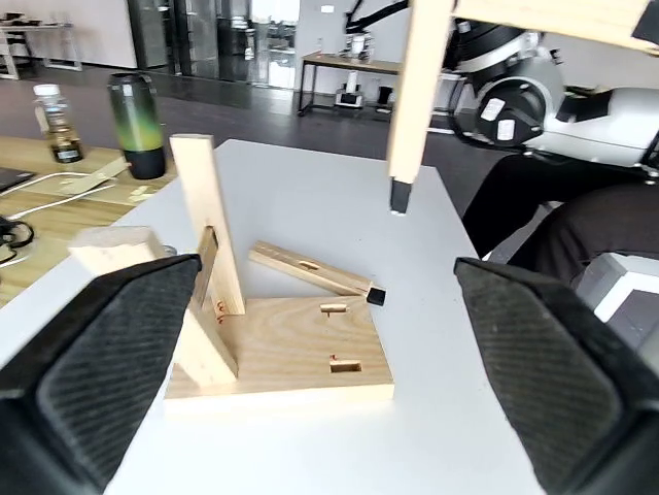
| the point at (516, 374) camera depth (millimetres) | 68 |
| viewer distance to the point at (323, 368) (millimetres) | 339 |
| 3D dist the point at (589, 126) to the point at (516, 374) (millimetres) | 356 |
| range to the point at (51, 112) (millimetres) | 718 |
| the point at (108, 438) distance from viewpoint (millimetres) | 62 |
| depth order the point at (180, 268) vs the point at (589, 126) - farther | point at (589, 126) |
